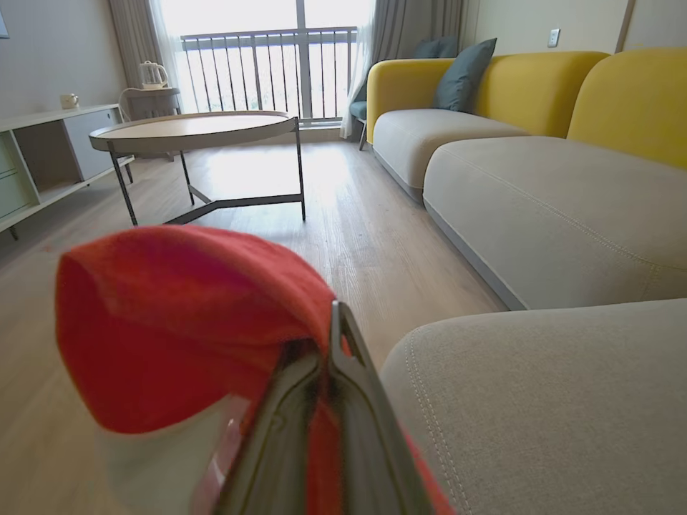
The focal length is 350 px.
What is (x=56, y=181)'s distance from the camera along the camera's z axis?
1.697m

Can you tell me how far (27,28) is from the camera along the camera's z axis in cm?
182.6

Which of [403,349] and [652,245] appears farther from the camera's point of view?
[652,245]

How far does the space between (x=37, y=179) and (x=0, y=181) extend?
0.479 m

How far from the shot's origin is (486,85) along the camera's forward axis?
2084 mm

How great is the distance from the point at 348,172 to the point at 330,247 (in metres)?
1.102

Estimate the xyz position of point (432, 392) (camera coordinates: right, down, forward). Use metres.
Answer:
(0.081, 0.125, 0.334)

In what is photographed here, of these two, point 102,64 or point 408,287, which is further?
point 102,64

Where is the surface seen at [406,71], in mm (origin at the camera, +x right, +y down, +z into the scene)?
(434, -1288, 2483)

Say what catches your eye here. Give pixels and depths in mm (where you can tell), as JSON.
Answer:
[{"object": "grey seat", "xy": [580, 400], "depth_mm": 299}, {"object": "round table", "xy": [201, 133], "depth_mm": 1108}, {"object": "red garment", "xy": [179, 322]}]

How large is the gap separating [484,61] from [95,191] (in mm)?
2528

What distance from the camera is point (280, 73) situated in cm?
335.7

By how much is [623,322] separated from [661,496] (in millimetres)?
203

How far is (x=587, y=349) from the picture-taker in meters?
0.353

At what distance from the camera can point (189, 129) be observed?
3.961ft

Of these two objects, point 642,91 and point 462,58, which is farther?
point 462,58

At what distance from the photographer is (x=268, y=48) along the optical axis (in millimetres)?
3238

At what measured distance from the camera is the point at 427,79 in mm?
2503
